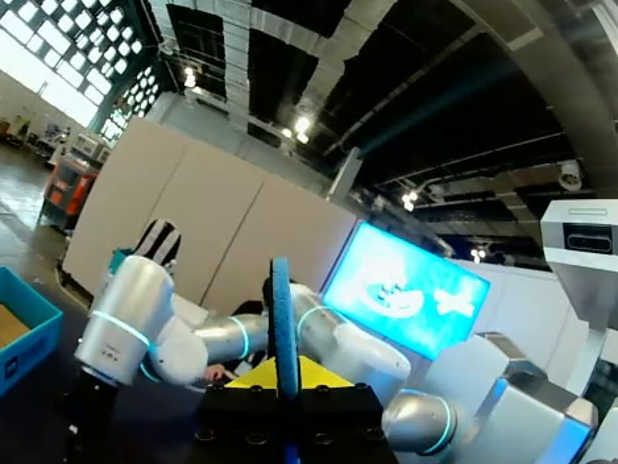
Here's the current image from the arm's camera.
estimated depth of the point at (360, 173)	7.7 metres
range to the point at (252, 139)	7.8 metres
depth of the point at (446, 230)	7.1 metres
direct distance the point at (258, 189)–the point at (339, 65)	3.7 metres
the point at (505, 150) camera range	4.4 metres
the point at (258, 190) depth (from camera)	2.2 metres
